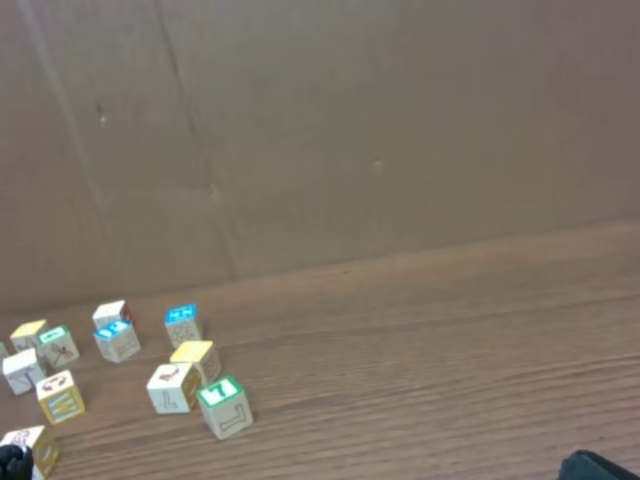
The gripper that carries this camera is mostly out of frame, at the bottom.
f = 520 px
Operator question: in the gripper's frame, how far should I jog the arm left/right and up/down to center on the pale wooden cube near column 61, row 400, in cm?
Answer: left: 21.6 centimetres; down: 20.3 centimetres
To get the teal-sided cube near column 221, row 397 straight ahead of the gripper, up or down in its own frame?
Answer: down
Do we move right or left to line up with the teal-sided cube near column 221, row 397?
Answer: left
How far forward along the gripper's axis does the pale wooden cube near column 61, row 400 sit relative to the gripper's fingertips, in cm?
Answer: roughly 29.0 centimetres
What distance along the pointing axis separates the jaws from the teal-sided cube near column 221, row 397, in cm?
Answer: roughly 24.2 centimetres
